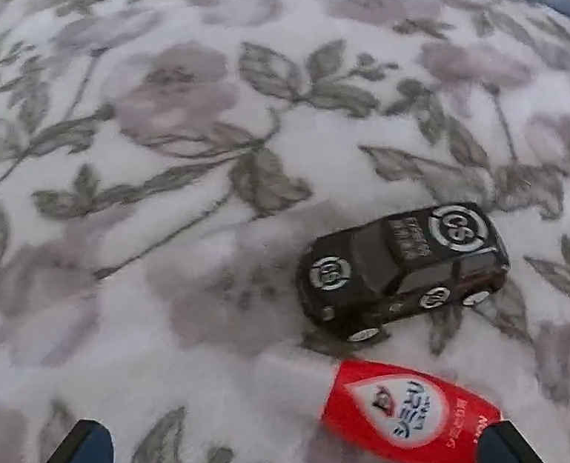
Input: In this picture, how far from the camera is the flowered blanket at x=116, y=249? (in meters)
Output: 0.162 meters.
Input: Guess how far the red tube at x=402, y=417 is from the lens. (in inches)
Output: 4.5 inches.
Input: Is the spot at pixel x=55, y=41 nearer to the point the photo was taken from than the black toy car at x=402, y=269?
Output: No.
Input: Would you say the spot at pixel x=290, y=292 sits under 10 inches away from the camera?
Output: Yes.
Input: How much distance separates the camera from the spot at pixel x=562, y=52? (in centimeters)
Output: 23.5 centimeters.
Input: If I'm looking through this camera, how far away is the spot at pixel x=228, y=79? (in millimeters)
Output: 209 millimeters.
